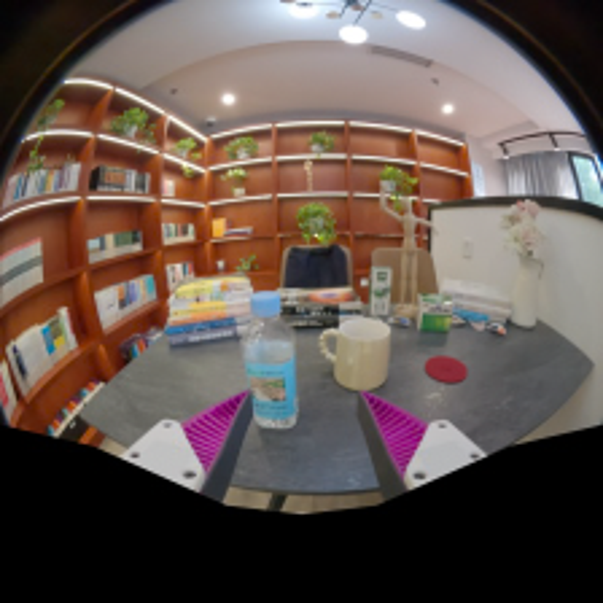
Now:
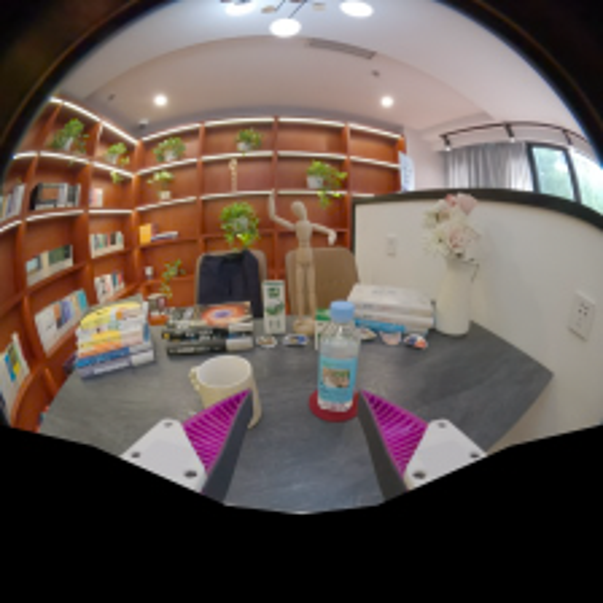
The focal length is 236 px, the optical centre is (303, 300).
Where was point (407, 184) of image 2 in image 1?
[479, 190]
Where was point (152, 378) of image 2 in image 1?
hidden
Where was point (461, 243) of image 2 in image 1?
[532, 242]
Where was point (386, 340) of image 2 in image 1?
[474, 326]
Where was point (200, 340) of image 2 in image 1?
[312, 315]
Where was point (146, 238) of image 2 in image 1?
[219, 232]
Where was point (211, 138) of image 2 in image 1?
[283, 139]
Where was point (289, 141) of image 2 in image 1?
[361, 145]
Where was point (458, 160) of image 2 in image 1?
[516, 168]
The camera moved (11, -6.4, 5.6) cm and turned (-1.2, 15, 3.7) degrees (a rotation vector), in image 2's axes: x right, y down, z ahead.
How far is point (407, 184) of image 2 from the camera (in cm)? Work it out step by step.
In image 1: (479, 190)
Lens distortion: too large to triangulate
Estimated depth: about 96.6 cm
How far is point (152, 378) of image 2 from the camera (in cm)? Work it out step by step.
In image 1: hidden, so can't triangulate
Estimated depth: about 38.8 cm
